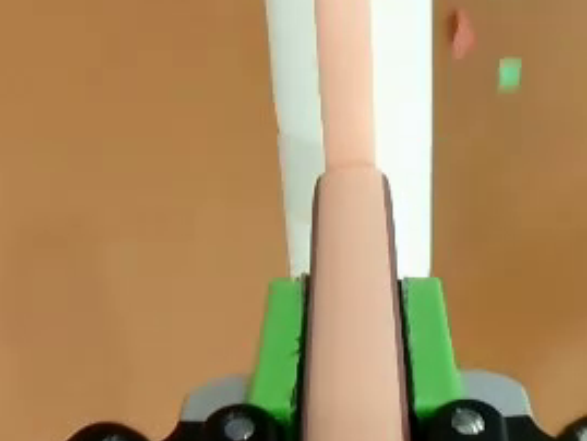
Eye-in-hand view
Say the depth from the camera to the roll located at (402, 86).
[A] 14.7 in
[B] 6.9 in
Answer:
B
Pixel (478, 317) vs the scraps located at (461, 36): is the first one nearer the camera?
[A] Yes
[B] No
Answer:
B
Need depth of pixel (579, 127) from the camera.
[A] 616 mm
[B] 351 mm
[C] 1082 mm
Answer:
A
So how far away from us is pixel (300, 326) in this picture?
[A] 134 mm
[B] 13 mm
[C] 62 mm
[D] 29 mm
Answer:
A
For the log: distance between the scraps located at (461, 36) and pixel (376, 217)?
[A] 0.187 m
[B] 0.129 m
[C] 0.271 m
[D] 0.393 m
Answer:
D
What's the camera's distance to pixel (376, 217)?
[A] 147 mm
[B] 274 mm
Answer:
A
